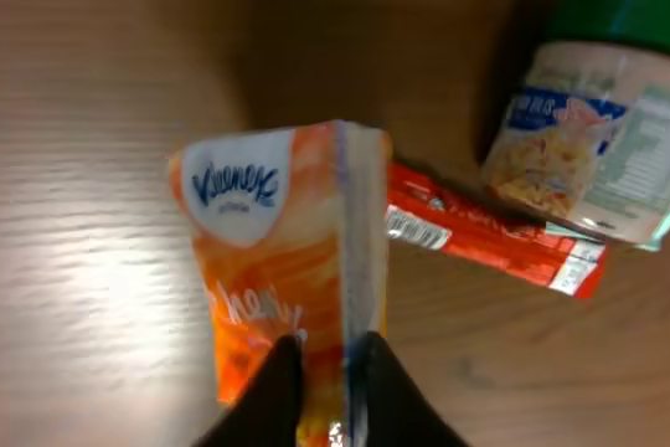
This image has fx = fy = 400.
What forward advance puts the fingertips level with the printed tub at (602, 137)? 62 mm
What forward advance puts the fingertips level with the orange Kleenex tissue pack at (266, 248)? 8 mm
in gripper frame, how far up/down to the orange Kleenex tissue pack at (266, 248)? up 28 mm
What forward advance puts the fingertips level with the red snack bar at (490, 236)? 108 mm
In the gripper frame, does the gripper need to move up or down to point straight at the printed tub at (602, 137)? up
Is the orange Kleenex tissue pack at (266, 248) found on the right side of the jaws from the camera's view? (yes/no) no
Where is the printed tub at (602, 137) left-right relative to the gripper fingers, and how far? right 93 mm
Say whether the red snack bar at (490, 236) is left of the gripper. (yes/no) no
